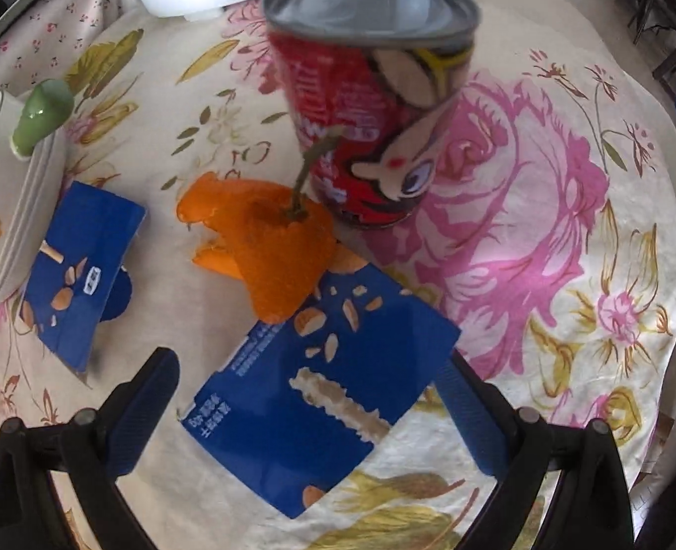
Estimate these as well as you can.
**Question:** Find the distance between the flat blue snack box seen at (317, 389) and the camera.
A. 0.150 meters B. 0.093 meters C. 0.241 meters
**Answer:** B

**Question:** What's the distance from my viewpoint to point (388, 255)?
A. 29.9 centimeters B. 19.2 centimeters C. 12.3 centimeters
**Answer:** C

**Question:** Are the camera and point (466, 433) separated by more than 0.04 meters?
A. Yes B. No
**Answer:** A

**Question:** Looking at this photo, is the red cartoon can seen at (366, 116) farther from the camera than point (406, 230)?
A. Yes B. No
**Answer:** B

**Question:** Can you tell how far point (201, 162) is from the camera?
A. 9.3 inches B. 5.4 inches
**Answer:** B

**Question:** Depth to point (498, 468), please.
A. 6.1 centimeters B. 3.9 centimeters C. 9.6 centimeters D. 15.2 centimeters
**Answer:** A

